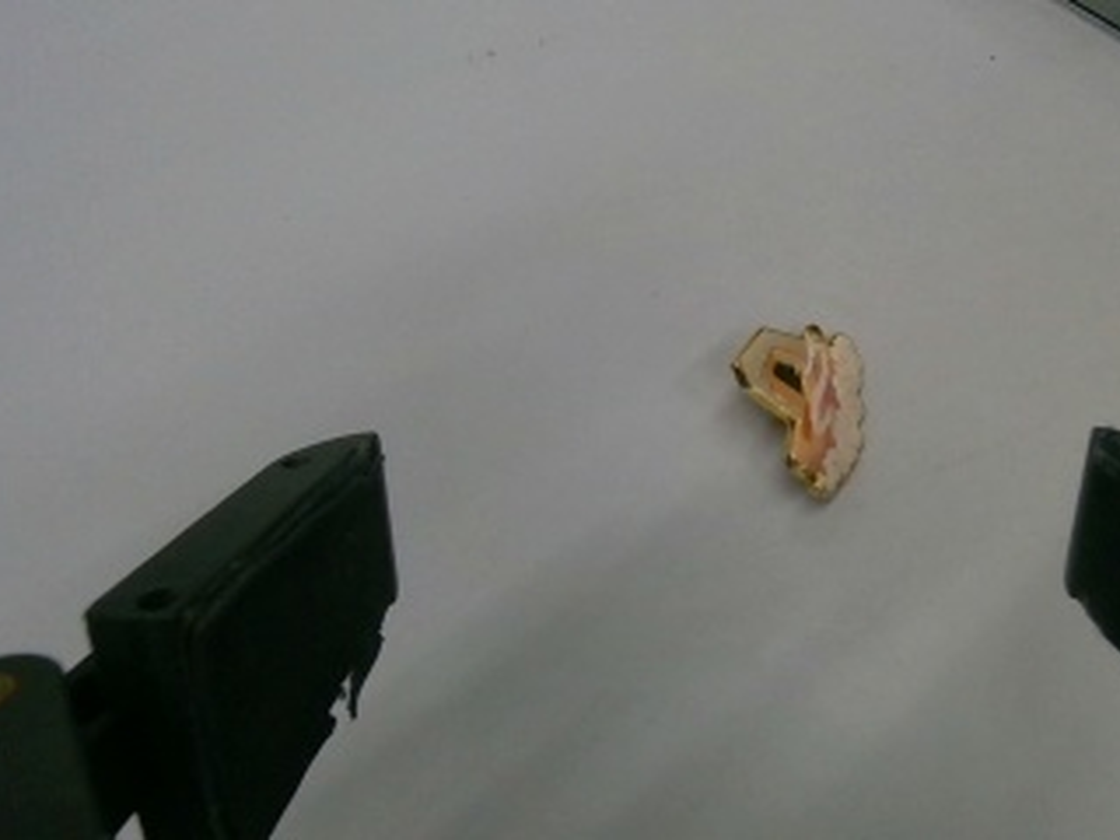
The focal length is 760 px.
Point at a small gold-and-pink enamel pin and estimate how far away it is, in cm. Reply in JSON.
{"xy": [806, 411], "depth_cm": 15.0}
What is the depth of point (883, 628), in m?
0.139
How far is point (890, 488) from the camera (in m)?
0.153
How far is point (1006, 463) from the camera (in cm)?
15.7
